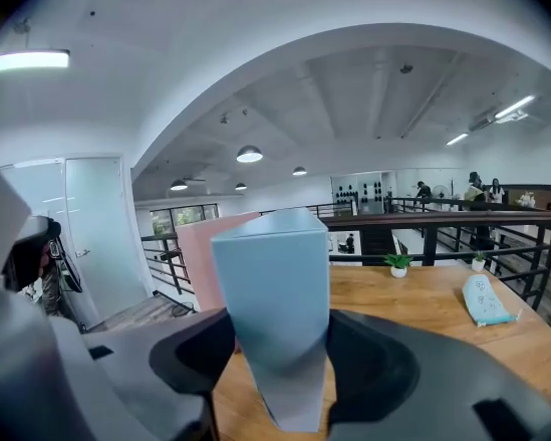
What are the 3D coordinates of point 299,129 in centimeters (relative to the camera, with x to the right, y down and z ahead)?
(73.3, -290.9, 444.4)

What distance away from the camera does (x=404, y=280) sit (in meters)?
0.45

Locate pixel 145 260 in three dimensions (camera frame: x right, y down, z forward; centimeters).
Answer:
(-210.6, 59.5, 197.0)

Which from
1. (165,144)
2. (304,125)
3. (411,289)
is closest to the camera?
(411,289)

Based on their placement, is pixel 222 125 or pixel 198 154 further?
pixel 198 154

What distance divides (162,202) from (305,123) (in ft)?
17.33

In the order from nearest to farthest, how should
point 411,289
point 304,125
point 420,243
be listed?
point 411,289 → point 420,243 → point 304,125

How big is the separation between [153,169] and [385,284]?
244.72 inches

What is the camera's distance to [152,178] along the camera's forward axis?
4258 mm

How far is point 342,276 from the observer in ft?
1.92

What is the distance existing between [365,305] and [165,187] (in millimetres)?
6109

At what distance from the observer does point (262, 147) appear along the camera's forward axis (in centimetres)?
531.9

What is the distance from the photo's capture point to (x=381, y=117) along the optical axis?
3555 millimetres

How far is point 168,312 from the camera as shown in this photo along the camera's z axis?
60.55 inches

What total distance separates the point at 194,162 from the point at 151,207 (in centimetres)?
222.7

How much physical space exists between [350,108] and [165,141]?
4.33 m

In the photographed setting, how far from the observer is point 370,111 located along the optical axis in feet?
11.02

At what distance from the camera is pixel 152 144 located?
1.52 metres

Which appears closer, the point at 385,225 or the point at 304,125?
the point at 385,225

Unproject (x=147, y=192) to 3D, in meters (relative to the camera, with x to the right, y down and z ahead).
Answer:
(-4.182, -0.994, 4.150)

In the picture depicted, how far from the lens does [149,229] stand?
4.49m

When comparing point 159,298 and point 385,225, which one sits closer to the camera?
point 385,225

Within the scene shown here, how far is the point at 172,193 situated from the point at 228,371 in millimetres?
5996
